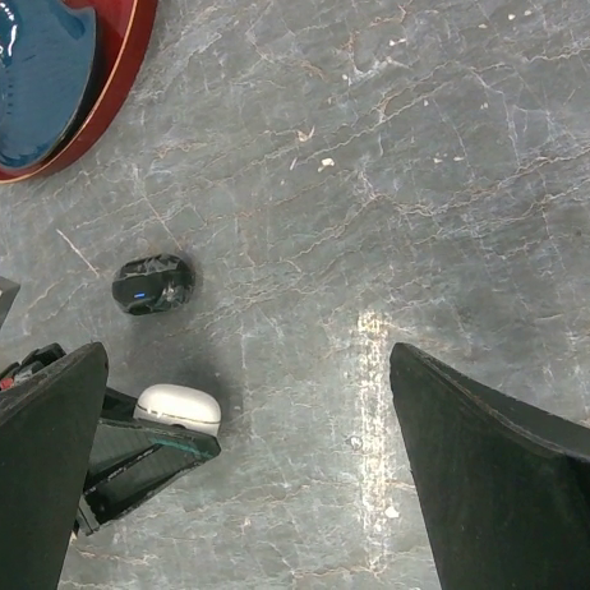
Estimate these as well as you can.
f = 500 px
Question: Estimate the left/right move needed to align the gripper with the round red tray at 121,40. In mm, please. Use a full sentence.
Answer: Centering the tool tip on the round red tray at 121,40 calls for a sideways translation of 100 mm to the left.

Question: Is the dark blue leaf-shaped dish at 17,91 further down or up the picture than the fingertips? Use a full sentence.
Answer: The dark blue leaf-shaped dish at 17,91 is further up in the picture.

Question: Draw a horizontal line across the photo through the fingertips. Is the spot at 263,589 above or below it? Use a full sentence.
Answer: The spot at 263,589 appears below the fingertips in the photo.

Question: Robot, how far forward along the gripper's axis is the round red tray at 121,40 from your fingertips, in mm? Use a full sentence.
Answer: Projected onto the approach axis, the distance from the fingertips to the round red tray at 121,40 comes to 320 mm.

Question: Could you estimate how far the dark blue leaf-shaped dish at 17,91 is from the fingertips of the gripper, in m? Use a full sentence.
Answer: The distance from the fingertips to the dark blue leaf-shaped dish at 17,91 is 0.40 m.

